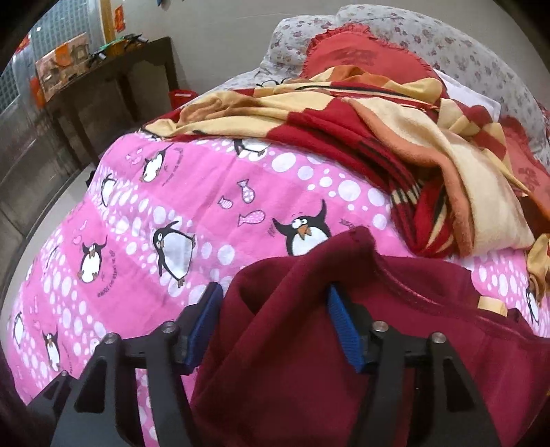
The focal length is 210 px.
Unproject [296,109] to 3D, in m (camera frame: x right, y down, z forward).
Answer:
(0.021, -0.126, 0.192)

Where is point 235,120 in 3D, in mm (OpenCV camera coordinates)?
(-43, -117, 199)

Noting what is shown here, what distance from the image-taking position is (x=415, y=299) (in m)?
0.102

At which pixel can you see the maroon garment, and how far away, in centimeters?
[309, 344], 9.8 centimeters

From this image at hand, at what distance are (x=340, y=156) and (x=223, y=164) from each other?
105mm

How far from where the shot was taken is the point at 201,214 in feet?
0.536

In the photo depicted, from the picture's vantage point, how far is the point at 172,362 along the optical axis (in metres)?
0.055

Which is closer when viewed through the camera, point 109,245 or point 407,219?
point 407,219

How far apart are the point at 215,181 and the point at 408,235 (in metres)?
0.165

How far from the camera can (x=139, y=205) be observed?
0.611 ft

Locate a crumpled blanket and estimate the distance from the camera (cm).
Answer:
(395, 138), 16.6 cm

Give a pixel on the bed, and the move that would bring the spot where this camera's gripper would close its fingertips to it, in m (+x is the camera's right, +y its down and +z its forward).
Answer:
(172,193), offset (-0.097, -0.072, 0.049)

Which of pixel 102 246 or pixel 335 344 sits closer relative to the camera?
pixel 335 344

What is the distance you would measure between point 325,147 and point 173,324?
173 millimetres

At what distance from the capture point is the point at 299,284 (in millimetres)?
93

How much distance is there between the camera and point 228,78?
103.8 cm

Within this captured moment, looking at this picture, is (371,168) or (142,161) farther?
(142,161)

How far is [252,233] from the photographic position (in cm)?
15.2

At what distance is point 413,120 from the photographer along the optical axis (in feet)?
0.508

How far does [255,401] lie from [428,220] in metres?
0.167
